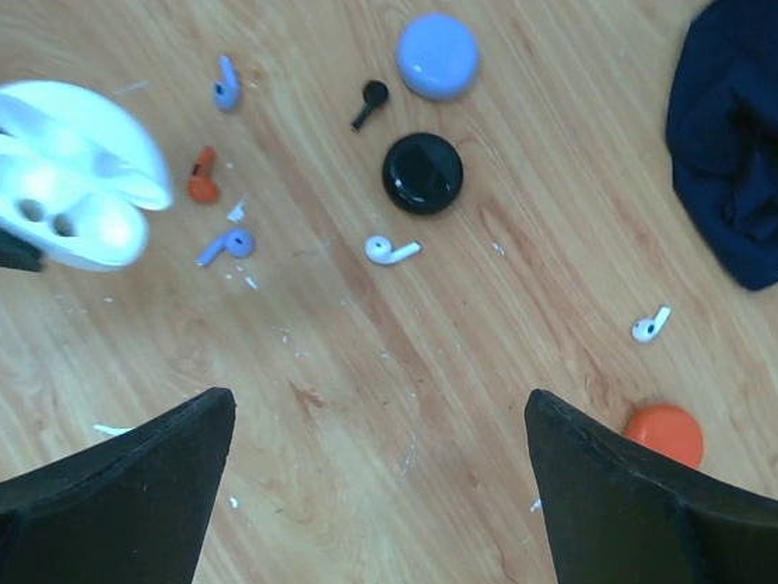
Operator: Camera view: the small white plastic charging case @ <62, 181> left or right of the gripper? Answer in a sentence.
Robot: In the photo, the small white plastic charging case @ <62, 181> is found to the left of the gripper.
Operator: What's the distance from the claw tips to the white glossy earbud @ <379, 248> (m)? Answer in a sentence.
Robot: The Euclidean distance from the gripper fingertips to the white glossy earbud @ <379, 248> is 0.19 m.
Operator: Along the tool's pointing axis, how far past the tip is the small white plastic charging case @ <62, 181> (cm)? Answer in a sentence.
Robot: Only counting the approach direction, the small white plastic charging case @ <62, 181> is forward of the fingertip plane by 4 cm.
